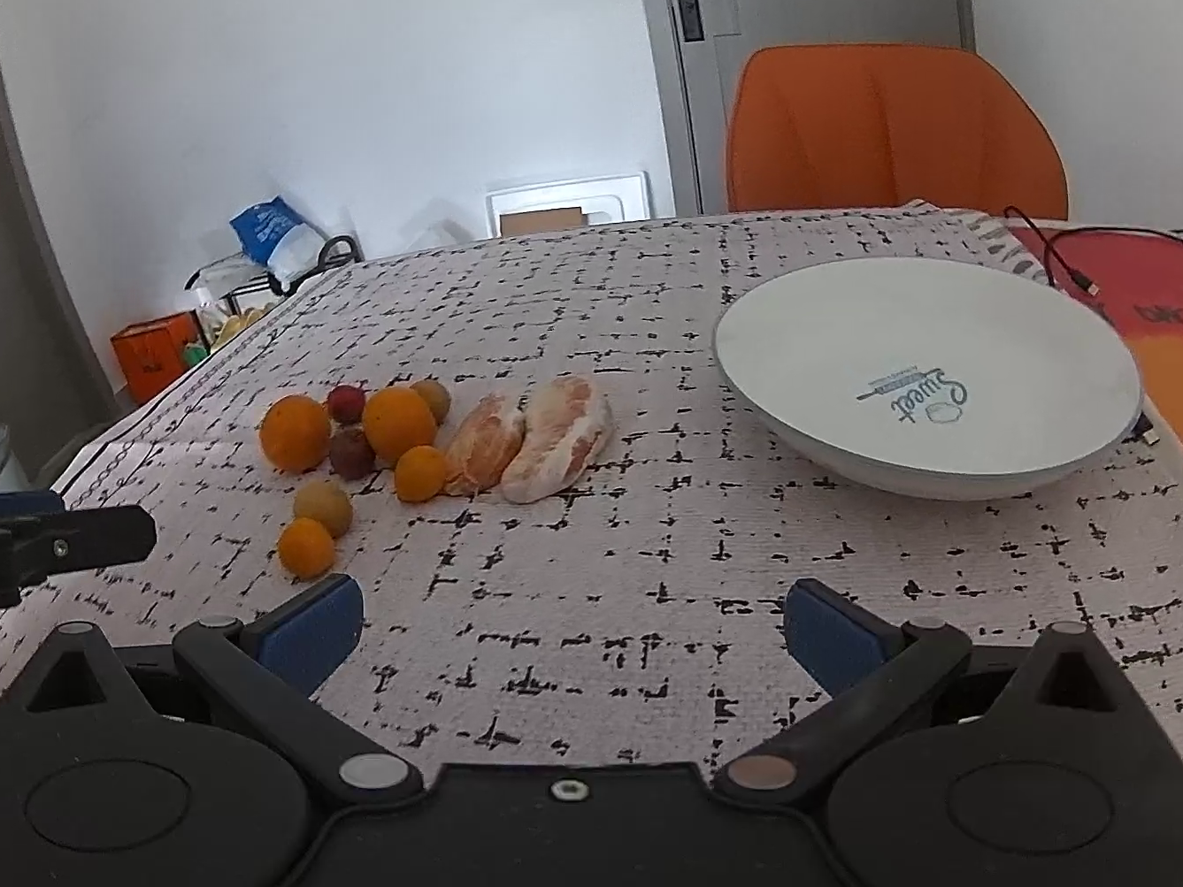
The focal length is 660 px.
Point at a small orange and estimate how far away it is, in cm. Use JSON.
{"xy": [421, 473], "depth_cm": 28.9}
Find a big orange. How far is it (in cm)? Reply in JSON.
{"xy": [295, 433], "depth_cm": 32.4}
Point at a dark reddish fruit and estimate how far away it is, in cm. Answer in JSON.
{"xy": [350, 453], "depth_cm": 31.5}
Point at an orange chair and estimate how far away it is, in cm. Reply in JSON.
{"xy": [897, 128], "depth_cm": 73.6}
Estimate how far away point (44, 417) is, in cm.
210.2
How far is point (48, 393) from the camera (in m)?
2.114
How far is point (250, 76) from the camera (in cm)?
172.6
